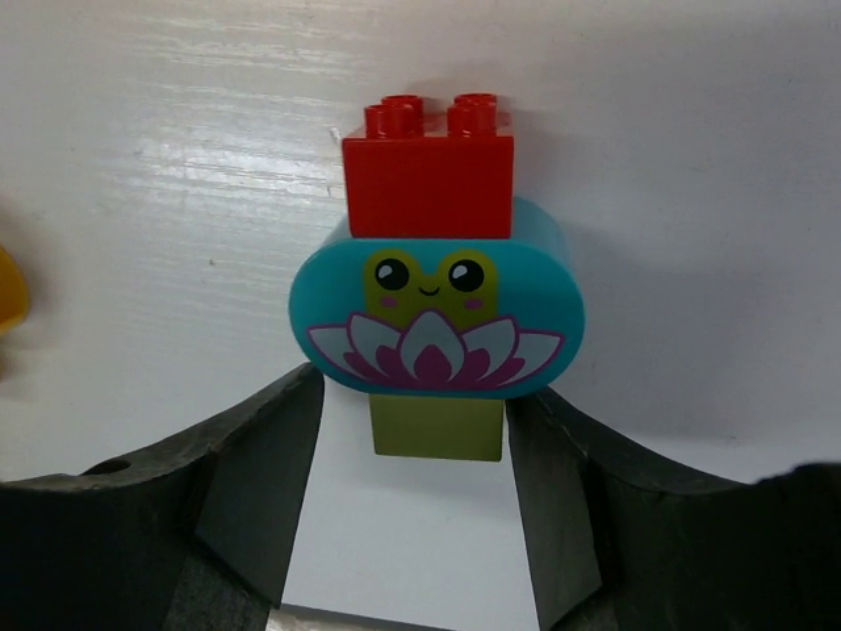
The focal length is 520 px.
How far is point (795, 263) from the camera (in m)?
0.126
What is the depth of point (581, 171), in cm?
12.1
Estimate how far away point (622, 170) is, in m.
0.120
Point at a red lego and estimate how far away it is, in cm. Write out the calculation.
Location: (427, 176)
Edge pixels: (344, 166), (513, 166)
Span in pixels = 513 − 344 = 169 px
True span ≈ 3.0 cm
Depth = focal length × true span / span in pixels = 520 × 3.0 / 169 = 9.2 cm
